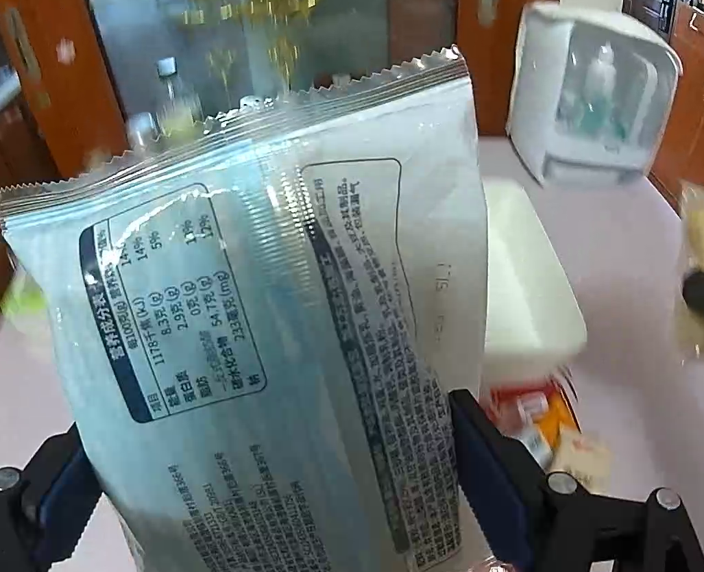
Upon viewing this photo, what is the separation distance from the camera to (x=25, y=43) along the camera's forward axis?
483 millimetres

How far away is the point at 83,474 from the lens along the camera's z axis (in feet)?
0.235

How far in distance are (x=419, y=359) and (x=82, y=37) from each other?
73.5 cm

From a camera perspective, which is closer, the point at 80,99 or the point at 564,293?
the point at 564,293

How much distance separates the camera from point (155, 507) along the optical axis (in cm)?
7.7

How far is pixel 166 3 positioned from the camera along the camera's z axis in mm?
515

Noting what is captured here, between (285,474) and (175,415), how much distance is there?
0.089 ft

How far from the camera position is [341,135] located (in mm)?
86

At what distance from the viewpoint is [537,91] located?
55.1 centimetres

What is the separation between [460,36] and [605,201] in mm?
375

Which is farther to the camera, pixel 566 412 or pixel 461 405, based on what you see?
pixel 566 412

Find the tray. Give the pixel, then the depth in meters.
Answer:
[529, 282], 0.473 meters

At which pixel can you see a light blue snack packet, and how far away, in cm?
(262, 337), 8.2 cm

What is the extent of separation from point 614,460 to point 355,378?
1.430ft

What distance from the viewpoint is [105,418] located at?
7.5 centimetres

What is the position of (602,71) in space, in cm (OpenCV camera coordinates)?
(41.0, -32.5, 51.5)

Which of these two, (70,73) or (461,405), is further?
(70,73)

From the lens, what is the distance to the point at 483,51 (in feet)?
2.084

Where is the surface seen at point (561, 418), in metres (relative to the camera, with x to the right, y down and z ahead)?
(0.220, 0.133, 0.380)
